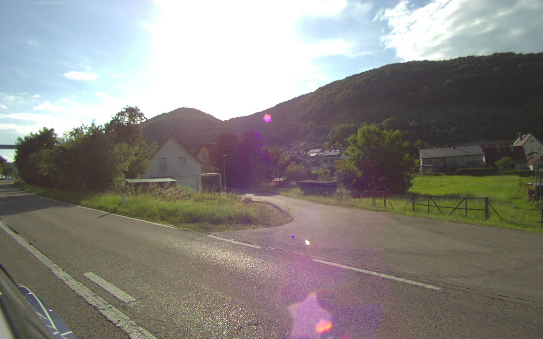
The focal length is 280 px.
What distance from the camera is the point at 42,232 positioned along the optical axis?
23.1ft

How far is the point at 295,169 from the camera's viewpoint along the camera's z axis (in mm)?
53694

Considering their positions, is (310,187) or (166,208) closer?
(166,208)

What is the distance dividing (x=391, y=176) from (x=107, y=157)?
1125 inches

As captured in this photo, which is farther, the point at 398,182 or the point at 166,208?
the point at 398,182

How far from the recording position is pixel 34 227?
7705mm

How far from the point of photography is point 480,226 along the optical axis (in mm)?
9028

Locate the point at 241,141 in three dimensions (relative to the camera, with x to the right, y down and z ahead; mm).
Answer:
(-4440, -4589, 49456)

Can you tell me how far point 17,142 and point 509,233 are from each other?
57214mm

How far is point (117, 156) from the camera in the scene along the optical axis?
64.4 feet

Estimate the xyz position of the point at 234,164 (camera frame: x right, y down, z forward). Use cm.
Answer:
(-537, -66, 4637)

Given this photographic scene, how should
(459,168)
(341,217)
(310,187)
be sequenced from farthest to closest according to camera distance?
(459,168)
(310,187)
(341,217)

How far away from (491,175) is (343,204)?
2298 inches

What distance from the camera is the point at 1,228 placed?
7.79 metres

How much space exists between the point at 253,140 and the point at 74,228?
4114cm

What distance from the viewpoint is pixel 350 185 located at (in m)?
36.6

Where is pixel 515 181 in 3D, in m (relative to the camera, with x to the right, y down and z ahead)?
(39.85, 2.02, 45.30)

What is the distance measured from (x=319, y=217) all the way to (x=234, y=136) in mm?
41197

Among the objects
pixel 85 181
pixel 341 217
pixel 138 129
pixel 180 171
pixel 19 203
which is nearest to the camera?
pixel 341 217

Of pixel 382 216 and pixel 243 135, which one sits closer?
pixel 382 216

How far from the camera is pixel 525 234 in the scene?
25.2 feet

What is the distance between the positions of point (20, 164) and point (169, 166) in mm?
23098

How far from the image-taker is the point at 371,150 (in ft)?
110
